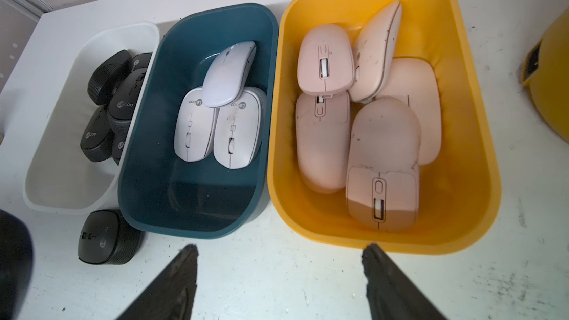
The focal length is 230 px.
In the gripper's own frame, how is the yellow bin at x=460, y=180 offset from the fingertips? In the end effector's own frame, reaching the yellow bin at x=460, y=180 takes a move of 14.5 cm right, 3.2 cm down and 8.7 cm forward.
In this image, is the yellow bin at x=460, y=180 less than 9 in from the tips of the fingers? yep
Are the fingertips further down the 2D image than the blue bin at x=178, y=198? Yep.
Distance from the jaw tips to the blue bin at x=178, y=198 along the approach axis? 15.5 cm forward.
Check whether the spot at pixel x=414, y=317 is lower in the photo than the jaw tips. Yep.
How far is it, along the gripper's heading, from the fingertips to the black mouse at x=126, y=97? 21.3 cm.
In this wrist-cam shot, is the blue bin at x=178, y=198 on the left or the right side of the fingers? The answer is left.
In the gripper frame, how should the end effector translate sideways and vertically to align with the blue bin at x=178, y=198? The sideways and vertical offset from the gripper's axis to the blue bin at x=178, y=198 is 13.1 cm left and 11.6 cm down.
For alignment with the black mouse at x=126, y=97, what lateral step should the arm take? 20.2 cm left to line up with the black mouse at x=126, y=97.
